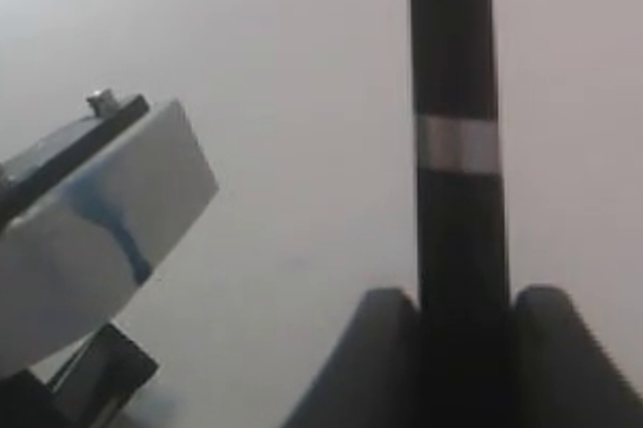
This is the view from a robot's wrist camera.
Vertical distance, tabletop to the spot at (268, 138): 0.0 inches
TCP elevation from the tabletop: 6.3 inches
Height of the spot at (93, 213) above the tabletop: 5.2 inches
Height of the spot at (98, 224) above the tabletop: 5.1 inches
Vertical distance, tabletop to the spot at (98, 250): 5.1 inches
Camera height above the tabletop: 10.7 inches
